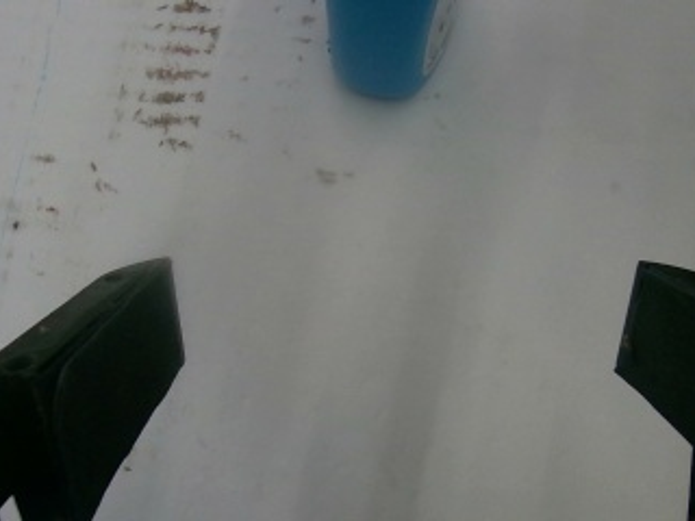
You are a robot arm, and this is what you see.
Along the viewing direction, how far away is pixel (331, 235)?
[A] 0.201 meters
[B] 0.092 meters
[A] 0.201 meters
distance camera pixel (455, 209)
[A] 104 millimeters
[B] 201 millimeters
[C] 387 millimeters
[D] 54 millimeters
[B] 201 millimeters
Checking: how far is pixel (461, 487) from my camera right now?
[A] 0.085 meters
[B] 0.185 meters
[B] 0.185 meters
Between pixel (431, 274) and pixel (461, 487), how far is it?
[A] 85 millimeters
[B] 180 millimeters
[A] 85 millimeters
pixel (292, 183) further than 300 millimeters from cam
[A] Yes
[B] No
[B] No
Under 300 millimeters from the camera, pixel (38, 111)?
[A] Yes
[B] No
[A] Yes
